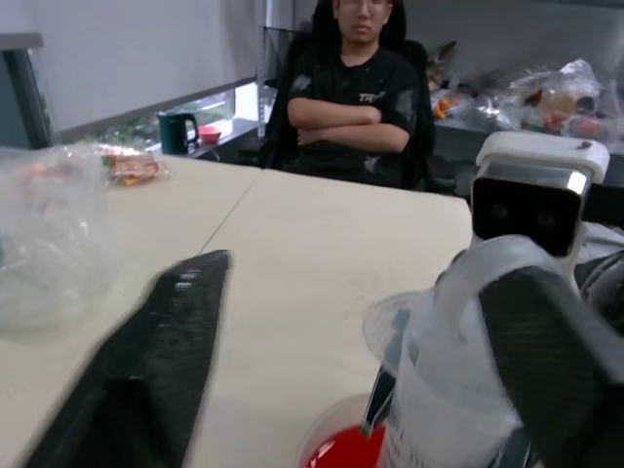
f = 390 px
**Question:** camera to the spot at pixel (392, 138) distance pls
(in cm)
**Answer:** roughly 104.1 cm

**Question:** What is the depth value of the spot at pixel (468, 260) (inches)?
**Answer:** roughly 3.7 in

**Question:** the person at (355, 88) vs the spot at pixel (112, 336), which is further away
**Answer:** the person at (355, 88)

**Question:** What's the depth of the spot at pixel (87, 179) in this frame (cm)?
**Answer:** roughly 42.8 cm

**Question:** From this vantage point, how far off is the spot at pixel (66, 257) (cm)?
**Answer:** roughly 40.0 cm

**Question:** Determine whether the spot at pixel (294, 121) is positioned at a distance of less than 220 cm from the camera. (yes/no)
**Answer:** yes

